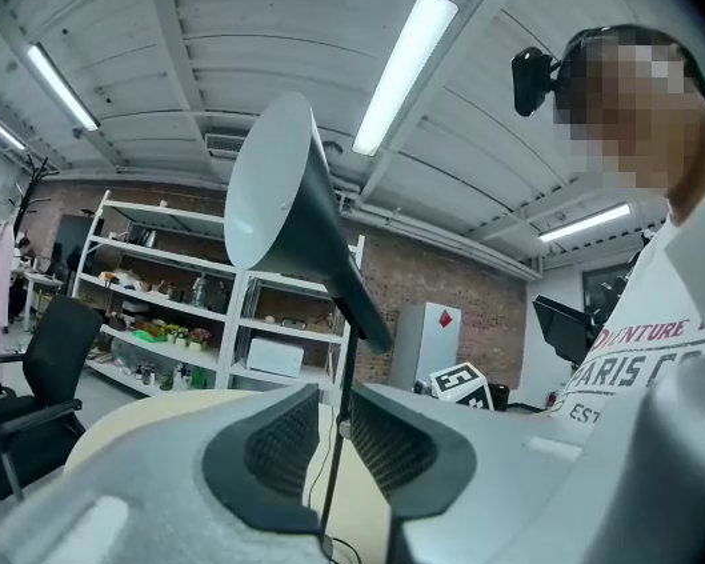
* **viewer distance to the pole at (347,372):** 0.23 m.
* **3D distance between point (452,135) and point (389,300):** 1.92 m.
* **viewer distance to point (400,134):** 1.42 m.
